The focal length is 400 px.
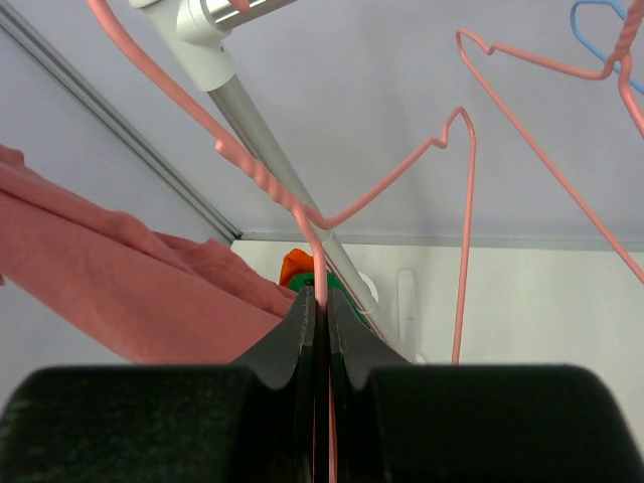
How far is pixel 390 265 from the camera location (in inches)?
30.24

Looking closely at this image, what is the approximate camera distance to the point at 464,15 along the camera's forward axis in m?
0.41

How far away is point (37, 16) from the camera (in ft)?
1.99

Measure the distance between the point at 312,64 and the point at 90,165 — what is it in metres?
0.49

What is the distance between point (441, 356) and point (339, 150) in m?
0.37

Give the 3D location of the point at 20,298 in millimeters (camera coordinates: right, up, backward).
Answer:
(-509, -87, -648)

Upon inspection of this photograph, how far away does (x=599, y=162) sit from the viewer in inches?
19.98

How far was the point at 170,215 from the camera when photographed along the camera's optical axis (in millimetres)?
892

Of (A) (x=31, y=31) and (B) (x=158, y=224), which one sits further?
(B) (x=158, y=224)

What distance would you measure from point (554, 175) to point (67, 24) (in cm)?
75.7

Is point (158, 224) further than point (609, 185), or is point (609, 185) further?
point (158, 224)

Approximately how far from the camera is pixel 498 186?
60.1 cm

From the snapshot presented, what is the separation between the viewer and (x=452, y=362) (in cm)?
60.9

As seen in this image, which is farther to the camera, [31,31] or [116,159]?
[116,159]

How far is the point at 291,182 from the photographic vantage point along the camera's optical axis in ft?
0.94

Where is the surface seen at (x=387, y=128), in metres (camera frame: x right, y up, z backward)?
(0.090, 0.170, -0.570)

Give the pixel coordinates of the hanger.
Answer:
(272, 189)

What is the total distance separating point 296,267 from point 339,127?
0.24 meters
